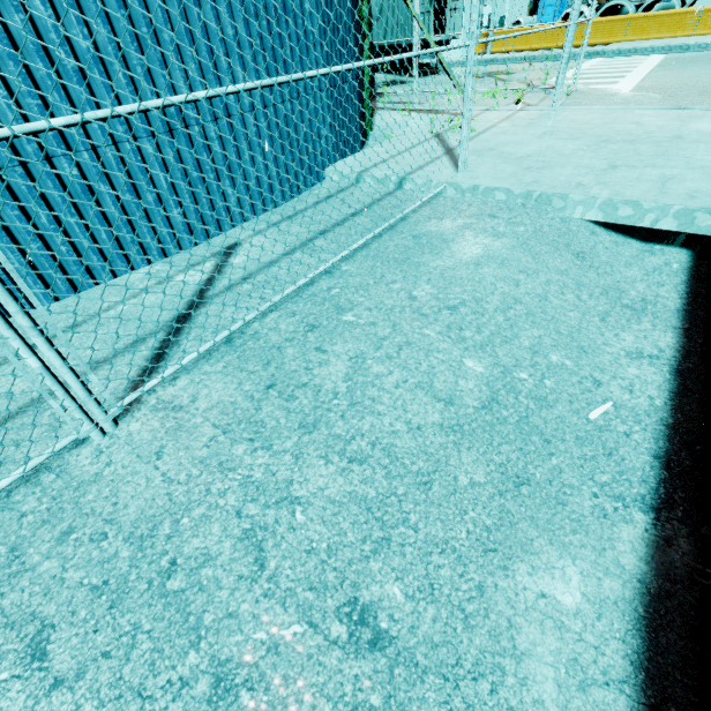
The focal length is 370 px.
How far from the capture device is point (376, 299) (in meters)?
3.04

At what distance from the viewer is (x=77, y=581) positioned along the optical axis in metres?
1.57

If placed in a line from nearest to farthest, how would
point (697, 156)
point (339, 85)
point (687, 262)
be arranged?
point (687, 262) → point (697, 156) → point (339, 85)

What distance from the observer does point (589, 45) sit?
21281 millimetres

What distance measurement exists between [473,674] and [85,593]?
159cm

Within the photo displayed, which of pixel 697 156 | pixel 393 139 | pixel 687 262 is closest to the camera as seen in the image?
pixel 687 262

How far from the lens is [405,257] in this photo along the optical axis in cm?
355

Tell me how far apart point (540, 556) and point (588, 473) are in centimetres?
60

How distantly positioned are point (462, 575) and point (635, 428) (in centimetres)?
147

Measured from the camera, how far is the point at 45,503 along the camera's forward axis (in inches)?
73.6

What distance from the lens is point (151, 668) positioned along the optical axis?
133 centimetres

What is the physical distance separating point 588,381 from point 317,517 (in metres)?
2.06

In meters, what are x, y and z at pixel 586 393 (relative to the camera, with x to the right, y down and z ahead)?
(1.56, 0.25, 2.50)

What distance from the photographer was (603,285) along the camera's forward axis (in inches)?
132

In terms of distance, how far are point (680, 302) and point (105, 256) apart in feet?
17.4

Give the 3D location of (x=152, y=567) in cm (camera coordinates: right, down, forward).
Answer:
(-87, 91, 159)

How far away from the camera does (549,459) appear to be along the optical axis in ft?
7.00

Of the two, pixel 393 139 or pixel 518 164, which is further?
pixel 393 139

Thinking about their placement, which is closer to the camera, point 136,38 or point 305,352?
point 305,352

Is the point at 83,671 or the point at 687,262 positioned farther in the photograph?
the point at 687,262

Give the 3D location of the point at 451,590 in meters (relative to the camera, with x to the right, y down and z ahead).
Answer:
(0.42, 1.02, 1.62)

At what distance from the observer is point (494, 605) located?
160cm

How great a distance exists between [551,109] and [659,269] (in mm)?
6016
